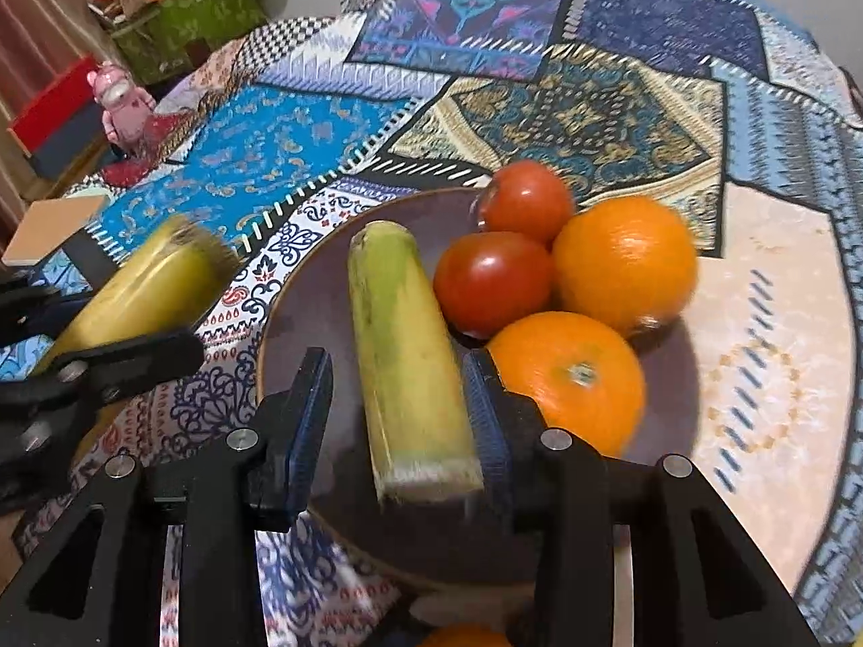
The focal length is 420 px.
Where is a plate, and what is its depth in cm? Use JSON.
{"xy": [311, 300], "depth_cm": 18.5}
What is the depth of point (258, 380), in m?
0.153
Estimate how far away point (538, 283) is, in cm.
15.5
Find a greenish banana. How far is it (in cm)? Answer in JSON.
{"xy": [405, 347], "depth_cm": 14.1}
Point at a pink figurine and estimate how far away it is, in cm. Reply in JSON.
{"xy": [123, 105], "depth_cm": 72.4}
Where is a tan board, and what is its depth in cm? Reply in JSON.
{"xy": [56, 226], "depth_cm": 48.9}
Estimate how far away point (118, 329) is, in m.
0.111
